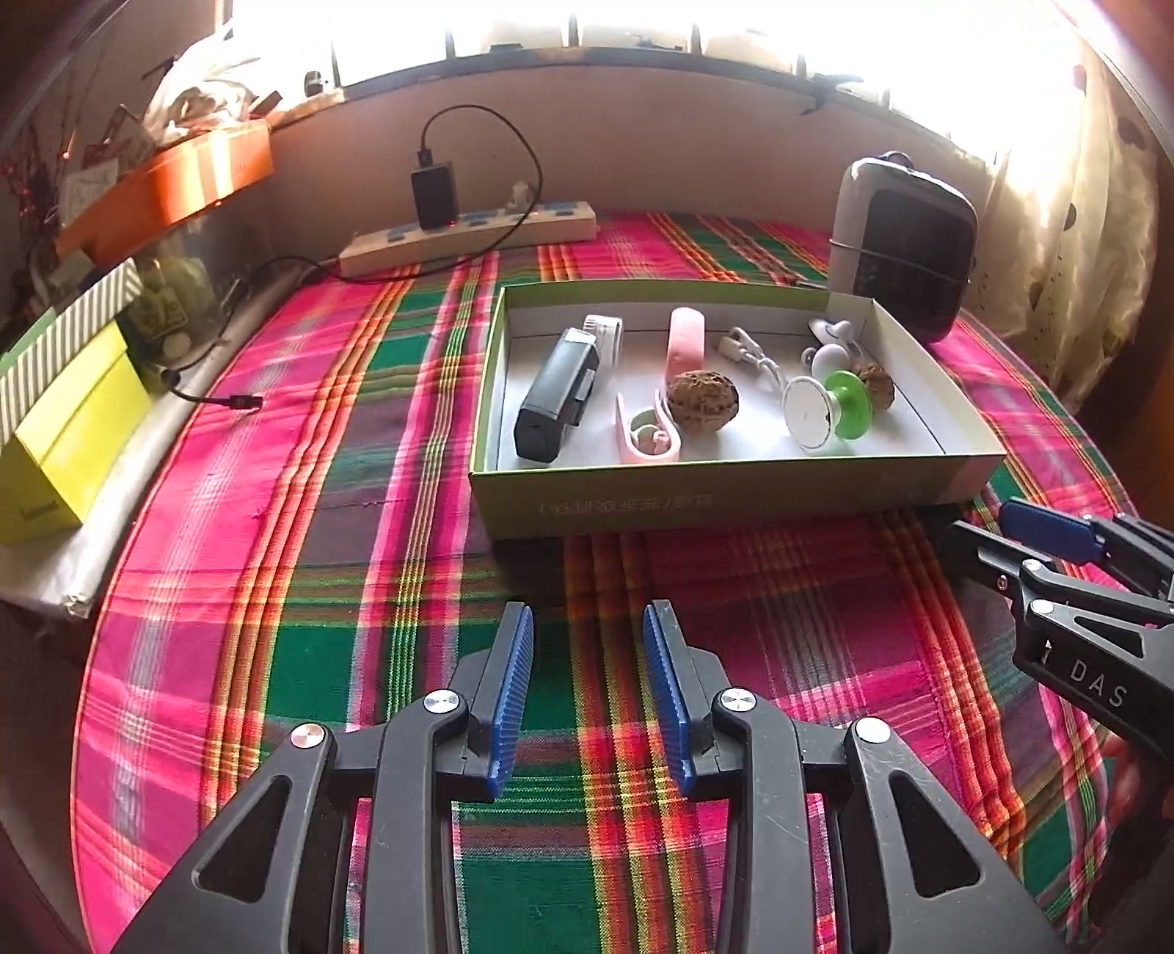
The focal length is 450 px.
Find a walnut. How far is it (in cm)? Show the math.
Pixel: (701, 401)
Opposite edges: (666, 401), (739, 401)
Size in pixels = 739 - 666 = 73 px
Actual size: about 3.1 cm
Depth = focal length * actual size / size in pixels = 450 * 3.1 / 73 = 19.1 cm
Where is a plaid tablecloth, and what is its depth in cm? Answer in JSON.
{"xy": [309, 514], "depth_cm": 17.3}
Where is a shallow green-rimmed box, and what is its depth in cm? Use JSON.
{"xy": [734, 500], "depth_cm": 15.3}
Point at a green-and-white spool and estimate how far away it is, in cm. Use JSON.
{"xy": [830, 408], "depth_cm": 16.7}
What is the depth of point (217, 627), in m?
0.135
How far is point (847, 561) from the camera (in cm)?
15.4
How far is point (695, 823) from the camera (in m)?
0.101
